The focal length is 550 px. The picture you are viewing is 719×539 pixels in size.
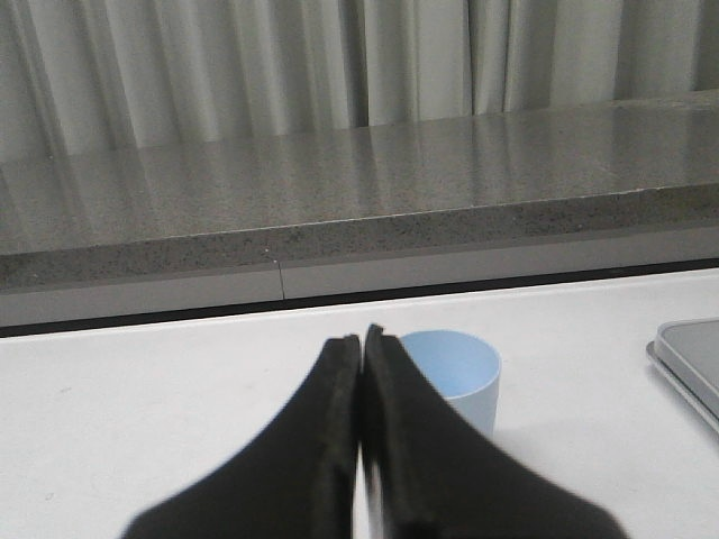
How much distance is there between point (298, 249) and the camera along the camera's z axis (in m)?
0.57

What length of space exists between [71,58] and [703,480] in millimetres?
1211

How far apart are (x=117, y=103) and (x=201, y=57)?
0.21 m

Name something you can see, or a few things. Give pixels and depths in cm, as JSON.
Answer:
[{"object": "cup", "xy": [455, 376], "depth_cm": 37.0}]

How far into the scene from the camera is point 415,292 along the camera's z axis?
60.3 centimetres

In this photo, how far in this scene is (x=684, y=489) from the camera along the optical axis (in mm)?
328

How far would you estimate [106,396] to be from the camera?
1.571ft

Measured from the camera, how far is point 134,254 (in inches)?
22.64

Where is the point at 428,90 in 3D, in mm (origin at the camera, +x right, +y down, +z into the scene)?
(141, -320, 1144)

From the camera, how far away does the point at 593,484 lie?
339 mm

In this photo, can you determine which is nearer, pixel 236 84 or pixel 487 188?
pixel 487 188

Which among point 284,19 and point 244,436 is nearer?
point 244,436

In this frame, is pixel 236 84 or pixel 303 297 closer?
pixel 303 297

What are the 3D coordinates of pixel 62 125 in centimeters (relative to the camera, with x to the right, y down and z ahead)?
(-60.7, -24.3, 113.2)

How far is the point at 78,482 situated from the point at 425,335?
0.26m

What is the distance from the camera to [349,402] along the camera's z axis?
0.10 metres

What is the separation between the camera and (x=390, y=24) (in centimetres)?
110.9

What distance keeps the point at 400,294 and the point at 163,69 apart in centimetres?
81.7
